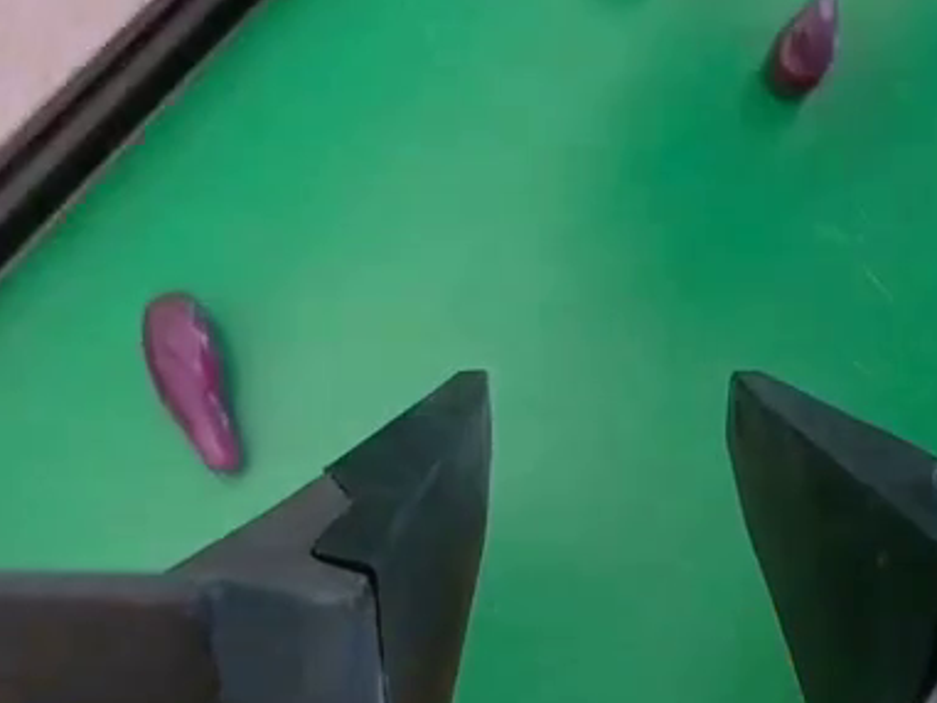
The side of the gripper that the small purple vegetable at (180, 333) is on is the left.
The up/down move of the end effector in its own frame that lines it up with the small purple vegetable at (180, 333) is 45mm down.
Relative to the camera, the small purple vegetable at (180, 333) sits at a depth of 249mm.
